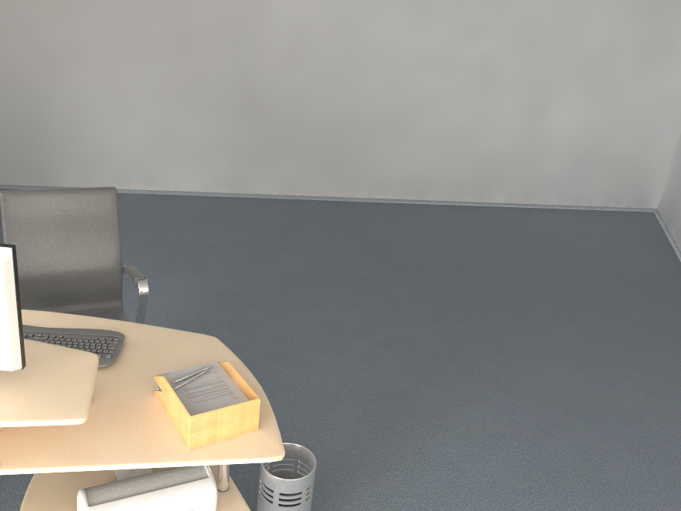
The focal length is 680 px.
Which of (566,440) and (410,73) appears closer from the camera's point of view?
(566,440)

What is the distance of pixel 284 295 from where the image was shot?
461 centimetres

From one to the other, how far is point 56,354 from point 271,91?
4402 mm

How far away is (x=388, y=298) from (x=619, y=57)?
12.3ft

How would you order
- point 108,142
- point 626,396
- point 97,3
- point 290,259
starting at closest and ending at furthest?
point 626,396 < point 290,259 < point 97,3 < point 108,142

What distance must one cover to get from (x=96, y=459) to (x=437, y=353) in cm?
256

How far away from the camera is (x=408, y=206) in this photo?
22.0 ft

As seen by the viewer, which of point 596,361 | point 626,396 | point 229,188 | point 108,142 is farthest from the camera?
point 229,188

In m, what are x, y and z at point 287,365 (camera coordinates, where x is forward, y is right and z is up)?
(3.80, -0.30, -0.62)

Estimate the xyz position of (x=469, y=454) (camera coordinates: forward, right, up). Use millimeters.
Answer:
(3270, 616, -952)

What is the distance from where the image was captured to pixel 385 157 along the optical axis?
259 inches

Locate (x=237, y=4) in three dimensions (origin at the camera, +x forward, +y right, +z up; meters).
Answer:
(5.75, -0.87, 2.11)

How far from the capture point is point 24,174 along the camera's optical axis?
593 cm

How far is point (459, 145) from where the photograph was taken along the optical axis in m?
6.69

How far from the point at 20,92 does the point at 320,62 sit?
256 centimetres

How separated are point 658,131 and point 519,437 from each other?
4.86 meters

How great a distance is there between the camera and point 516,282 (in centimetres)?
525

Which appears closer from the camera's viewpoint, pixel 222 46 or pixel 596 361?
pixel 596 361

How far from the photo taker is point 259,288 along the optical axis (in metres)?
4.66

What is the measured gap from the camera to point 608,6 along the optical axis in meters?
6.44

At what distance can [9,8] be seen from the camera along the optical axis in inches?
213

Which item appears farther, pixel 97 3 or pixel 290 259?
pixel 97 3

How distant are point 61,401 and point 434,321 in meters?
2.99
